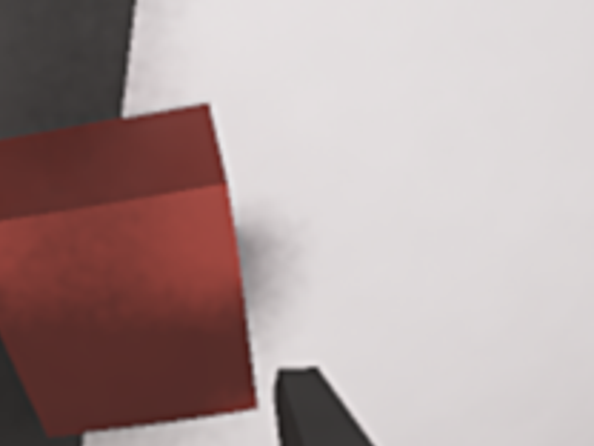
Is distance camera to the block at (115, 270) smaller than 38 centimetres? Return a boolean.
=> true
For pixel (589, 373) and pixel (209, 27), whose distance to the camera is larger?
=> pixel (589, 373)
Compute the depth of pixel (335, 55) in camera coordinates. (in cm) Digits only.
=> 17.7
